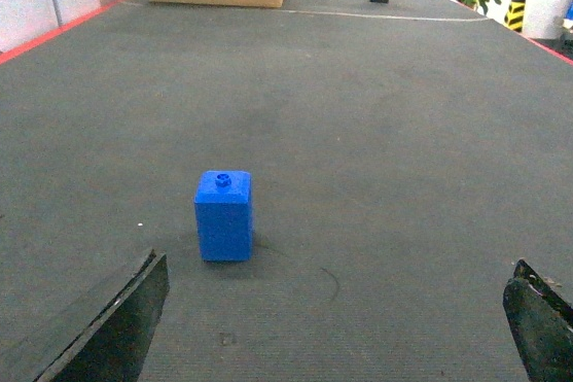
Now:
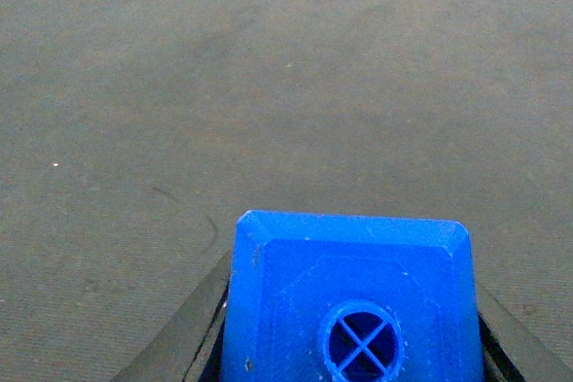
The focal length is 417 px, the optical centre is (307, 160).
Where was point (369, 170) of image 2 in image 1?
[450, 224]
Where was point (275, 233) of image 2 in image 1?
moved
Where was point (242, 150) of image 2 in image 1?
[328, 209]
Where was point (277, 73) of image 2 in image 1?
[329, 145]
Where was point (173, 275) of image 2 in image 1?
[311, 322]
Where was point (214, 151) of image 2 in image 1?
[302, 210]
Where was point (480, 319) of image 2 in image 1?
on the gripper
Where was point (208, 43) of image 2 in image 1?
[251, 119]
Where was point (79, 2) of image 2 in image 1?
[103, 79]
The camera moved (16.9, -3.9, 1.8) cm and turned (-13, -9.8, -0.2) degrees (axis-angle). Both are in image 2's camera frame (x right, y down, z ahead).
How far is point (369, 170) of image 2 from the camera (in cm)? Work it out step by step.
Same point in image 1: (450, 224)
Lens distortion: small
Without the rotation = (450, 224) rotated by (13, 9.8, 0.2) degrees = (534, 131)
Shift in x = 534 − 369 = 165 px
Pixels from centre = 534 − 307 = 227 px
Depth = (focal length × move right − pixels from centre × move ahead) / shift = (417 × 16.9 − 227 × 1.8) / 165 = (7047.3 − 408.6) / 165 = 6638.7 / 165 = 40.2 cm
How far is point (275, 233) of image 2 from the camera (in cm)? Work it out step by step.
Same point in image 1: it moved, so can't triangulate
Depth ≈ 7.5 cm
